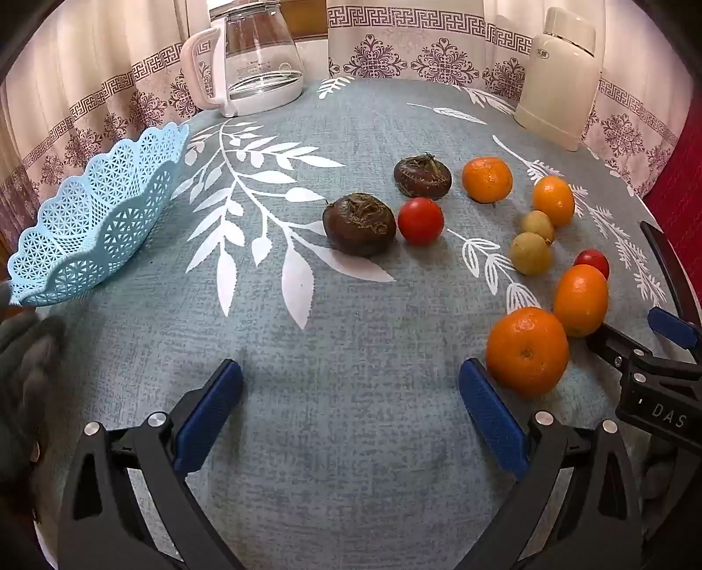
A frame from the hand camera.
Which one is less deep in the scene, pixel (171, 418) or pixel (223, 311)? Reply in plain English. Between pixel (171, 418) and pixel (223, 311), the one that comes first in depth is pixel (171, 418).
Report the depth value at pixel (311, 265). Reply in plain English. The range from the camera to pixel (311, 265) is 5.8 inches.
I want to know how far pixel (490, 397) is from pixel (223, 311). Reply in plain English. Measured in 3D, the distance from pixel (490, 397) to pixel (223, 311) is 5.1 inches.
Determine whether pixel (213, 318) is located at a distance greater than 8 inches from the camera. no
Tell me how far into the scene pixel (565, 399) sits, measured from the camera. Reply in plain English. In camera coordinates, pixel (565, 399) has a depth of 3.7 inches.
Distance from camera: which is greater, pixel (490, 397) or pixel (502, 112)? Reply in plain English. Checking pixel (490, 397) against pixel (502, 112), the farther from the camera turns out to be pixel (502, 112).
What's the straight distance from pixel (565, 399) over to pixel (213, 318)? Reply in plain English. Straight-line distance, pixel (565, 399) to pixel (213, 318): 7.3 inches.
